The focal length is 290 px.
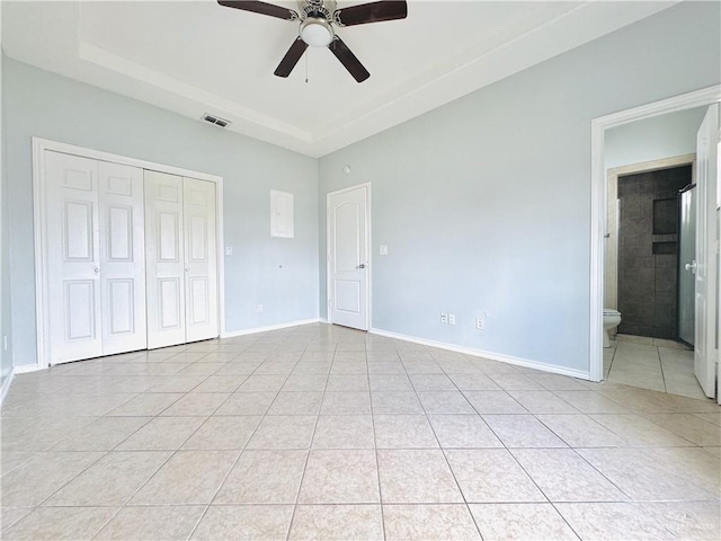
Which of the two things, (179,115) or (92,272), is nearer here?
(92,272)

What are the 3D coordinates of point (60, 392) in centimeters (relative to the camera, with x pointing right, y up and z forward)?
(-229, -93, 223)

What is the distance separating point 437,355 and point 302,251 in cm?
278

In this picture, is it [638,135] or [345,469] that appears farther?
[638,135]

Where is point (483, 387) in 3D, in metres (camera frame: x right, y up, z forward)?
(0.98, -0.93, 2.32)

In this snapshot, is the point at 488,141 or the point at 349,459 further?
the point at 488,141

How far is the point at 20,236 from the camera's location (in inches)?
103

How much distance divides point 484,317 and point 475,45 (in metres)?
2.55

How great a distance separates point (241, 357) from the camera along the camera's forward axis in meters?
3.11

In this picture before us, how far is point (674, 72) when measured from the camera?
2.06 meters

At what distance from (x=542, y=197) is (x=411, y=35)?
1.84 metres

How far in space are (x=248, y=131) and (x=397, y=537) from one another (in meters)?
4.45

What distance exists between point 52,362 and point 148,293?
0.97 metres

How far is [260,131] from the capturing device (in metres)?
4.03

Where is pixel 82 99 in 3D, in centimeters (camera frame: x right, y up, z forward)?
(-275, 169, 290)

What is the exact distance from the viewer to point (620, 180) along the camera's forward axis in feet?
13.6

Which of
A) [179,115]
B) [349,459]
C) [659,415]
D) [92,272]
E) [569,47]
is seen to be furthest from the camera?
[179,115]

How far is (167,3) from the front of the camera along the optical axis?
224 cm

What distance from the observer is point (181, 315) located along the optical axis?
3.63m

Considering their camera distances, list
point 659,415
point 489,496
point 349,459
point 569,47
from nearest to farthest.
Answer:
point 489,496 < point 349,459 < point 659,415 < point 569,47

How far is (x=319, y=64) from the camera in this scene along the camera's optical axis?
2.92m

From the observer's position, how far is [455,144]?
3.26 metres

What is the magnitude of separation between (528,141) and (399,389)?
2523mm
